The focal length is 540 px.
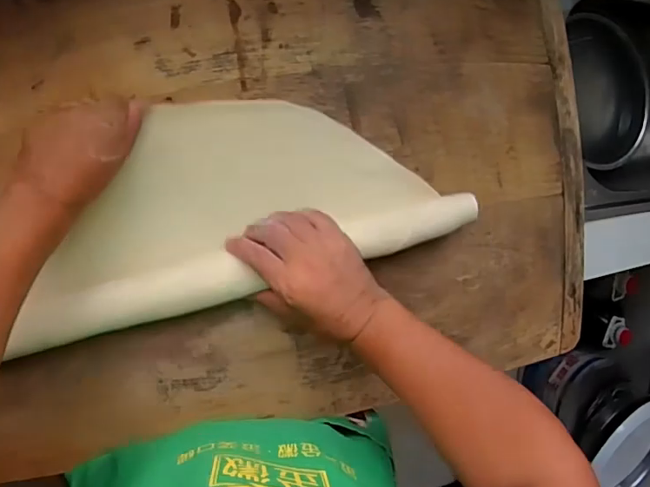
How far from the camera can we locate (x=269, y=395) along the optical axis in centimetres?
58.4

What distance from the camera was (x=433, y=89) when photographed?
544 mm

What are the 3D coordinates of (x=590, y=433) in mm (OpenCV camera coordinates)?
(690, 424, 1168)

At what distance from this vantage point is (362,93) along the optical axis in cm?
52.6

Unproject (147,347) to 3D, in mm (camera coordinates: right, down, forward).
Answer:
(-182, 106, 523)

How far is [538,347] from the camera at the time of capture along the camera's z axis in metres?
0.659

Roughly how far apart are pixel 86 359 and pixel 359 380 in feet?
1.000

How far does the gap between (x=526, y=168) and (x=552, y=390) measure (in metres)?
1.034

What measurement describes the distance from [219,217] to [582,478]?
38.8cm

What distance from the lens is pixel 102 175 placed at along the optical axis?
41.5cm

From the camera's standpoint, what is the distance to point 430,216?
0.536m

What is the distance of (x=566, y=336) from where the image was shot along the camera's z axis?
673 mm

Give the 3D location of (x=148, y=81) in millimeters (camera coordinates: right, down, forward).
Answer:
(-157, -158, 472)

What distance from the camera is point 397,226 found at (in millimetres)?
534

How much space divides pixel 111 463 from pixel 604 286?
1408 millimetres

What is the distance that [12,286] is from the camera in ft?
1.086
